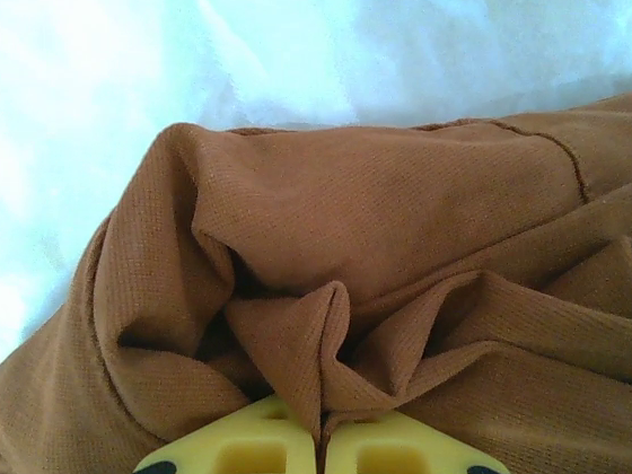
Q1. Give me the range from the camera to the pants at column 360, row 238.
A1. 83 millimetres

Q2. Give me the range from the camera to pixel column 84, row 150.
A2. 102 millimetres

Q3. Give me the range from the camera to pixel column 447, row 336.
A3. 89 millimetres

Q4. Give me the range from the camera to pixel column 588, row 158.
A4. 98 millimetres

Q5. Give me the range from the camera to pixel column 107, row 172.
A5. 105 millimetres

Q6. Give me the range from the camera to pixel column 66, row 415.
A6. 77 millimetres

